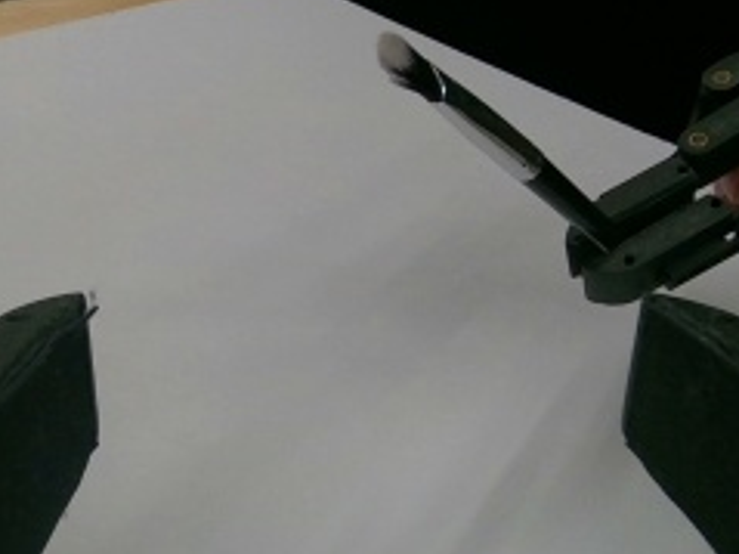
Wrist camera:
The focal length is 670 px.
What's the as-the-crow-flies distance from the point at [576, 273] to the point at [128, 345], in cm? A rough figure will do. 16 cm.
The point at [128, 345] or the point at [474, 88], which one's closer? The point at [128, 345].
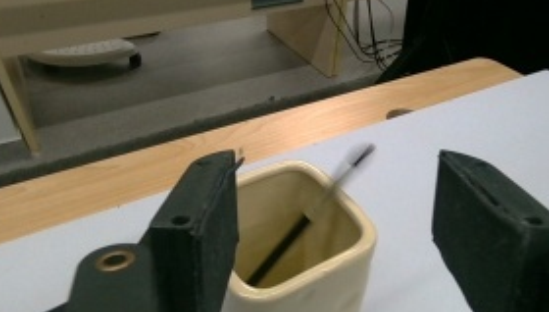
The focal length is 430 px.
What's the as-the-crow-flies distance from the square cup at [299, 285] to the thin dark stick at [308, 222], in cm? A rough figure will do. 8 cm.
The square cup at [299, 285] or the point at [265, 53], which one's closer? The square cup at [299, 285].
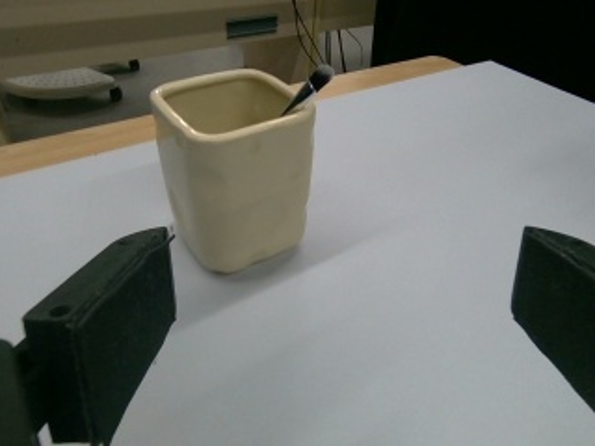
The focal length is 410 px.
What's the as-the-crow-flies distance from the small dark plate at [251, 26] to the point at [534, 348], in cm? A rough figure will do. 153 cm.
The point at [60, 255] or the small dark plate at [251, 26], which one's closer? The point at [60, 255].
